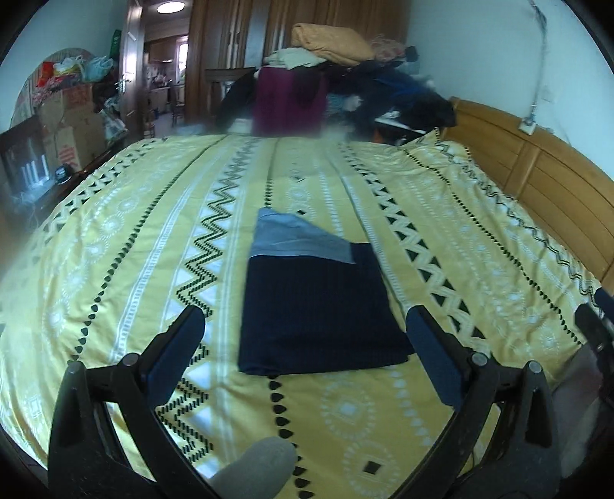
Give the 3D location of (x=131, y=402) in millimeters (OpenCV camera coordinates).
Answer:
(-48, 44, 41)

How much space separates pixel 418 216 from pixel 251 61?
1.814 meters

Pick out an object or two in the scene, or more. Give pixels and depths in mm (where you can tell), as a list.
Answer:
- grey band (295, 239)
- folded dark navy garment (313, 307): 368 mm
- yellow patterned bedspread (134, 245): 436 mm

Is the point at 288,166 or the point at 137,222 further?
the point at 288,166

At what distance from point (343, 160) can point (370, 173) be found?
6.11 inches

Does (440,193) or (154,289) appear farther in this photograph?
(440,193)

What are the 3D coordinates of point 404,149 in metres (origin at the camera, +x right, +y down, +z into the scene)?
(0.579, -0.540, 1.179)

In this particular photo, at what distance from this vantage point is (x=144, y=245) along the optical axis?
444mm

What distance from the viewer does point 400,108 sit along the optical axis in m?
1.275

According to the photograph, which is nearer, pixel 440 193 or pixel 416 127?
pixel 440 193

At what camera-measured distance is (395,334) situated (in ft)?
1.152

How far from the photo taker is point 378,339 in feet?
1.118

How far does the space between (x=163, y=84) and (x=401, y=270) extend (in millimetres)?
5732

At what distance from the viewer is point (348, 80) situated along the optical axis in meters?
1.310

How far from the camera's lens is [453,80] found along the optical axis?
110.3 cm

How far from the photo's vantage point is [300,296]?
0.380 meters

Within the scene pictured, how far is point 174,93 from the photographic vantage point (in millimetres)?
3491

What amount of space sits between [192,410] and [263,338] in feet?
0.496
